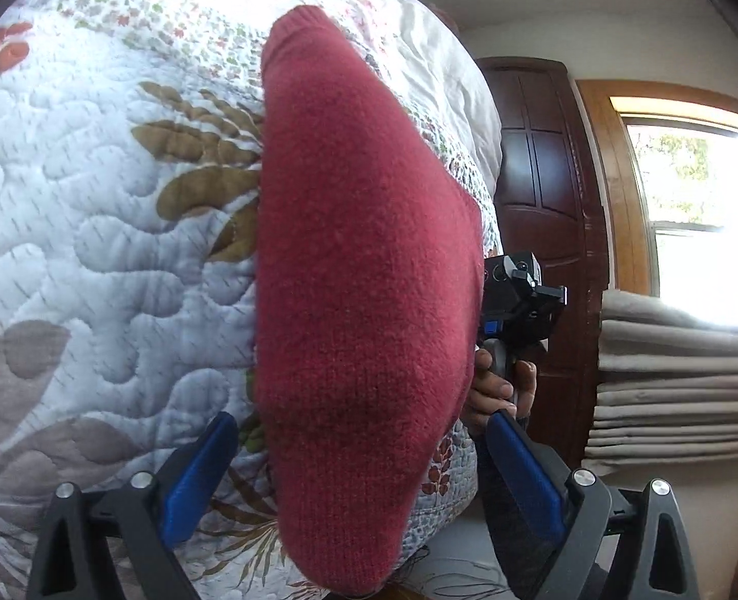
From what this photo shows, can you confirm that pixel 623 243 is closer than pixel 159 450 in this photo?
No

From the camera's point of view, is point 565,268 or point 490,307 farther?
point 565,268

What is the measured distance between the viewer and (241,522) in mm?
121

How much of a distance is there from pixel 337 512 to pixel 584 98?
156.9cm

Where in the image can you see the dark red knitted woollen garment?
(362, 302)

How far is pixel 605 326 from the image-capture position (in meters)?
0.752

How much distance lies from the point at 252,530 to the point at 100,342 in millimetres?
123

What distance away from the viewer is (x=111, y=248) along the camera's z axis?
0.084 m

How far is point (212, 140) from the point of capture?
0.423ft

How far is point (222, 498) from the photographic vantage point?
11.3 cm

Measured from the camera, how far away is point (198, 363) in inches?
4.37

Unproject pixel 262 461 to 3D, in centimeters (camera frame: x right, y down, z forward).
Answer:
(-5.1, 7.7, 13.2)

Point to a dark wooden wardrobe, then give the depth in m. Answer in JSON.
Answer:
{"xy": [541, 179], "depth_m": 0.945}

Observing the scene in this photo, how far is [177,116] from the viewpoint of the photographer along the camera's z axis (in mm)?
115

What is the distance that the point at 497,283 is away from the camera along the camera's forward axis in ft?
0.903

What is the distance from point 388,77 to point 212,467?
0.714 m

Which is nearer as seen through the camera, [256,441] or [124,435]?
[124,435]

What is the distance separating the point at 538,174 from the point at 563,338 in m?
0.575

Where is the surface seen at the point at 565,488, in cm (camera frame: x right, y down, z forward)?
(5.6, 5.1, 6.4)

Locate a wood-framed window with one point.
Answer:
[695, 205]
